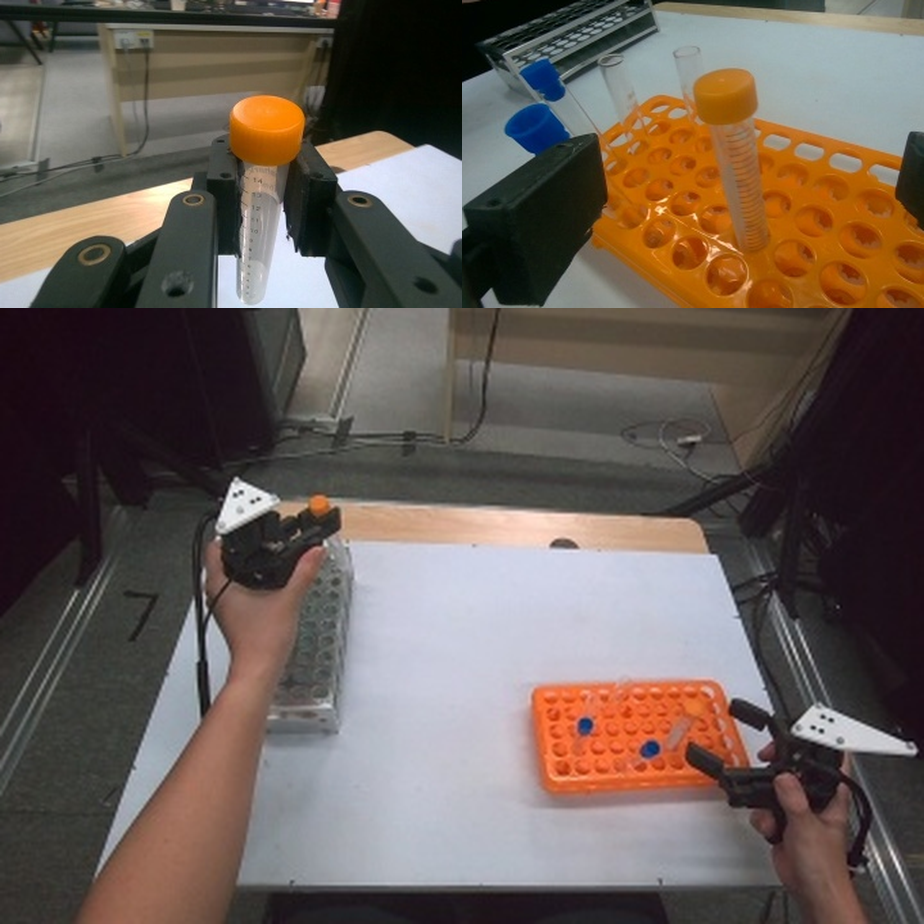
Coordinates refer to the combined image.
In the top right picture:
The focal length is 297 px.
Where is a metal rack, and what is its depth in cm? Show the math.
Position in the image: (570, 25)
Edges: (497, 73), (651, 7)
Size in the image = sqrt((651 - 497)^2 + (73 - 7)^2) = 168 px
Actual size ≈ 25.4 cm
Depth = focal length * actual size / size in the image = 297 * 25.4 / 168 = 44.9 cm
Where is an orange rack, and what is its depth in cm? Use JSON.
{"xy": [821, 240], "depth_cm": 13.8}
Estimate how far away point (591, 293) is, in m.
0.190
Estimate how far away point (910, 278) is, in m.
0.122
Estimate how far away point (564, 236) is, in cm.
6.8
